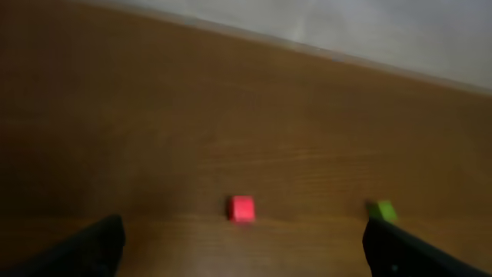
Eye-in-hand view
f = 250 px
(1) The pink cube seen at column 240, row 208 closer than 30 cm to the fingertips? Format: JSON
Solution: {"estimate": true}
(2) From fingertips to the green cube seen at column 382, row 211, what's the distance? In centimetres, please. Format: JSON
Solution: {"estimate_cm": 36.0}
